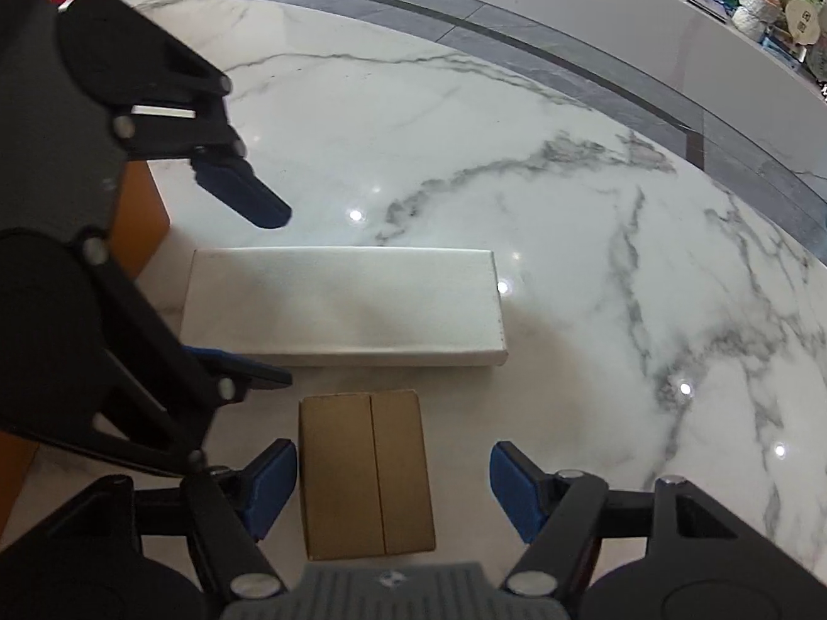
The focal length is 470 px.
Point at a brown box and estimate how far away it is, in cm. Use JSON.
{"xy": [366, 494], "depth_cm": 13.3}
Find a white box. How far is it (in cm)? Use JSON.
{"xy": [310, 304], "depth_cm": 21.6}
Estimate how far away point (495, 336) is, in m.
0.217
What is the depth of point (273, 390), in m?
0.226
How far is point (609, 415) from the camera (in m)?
0.237
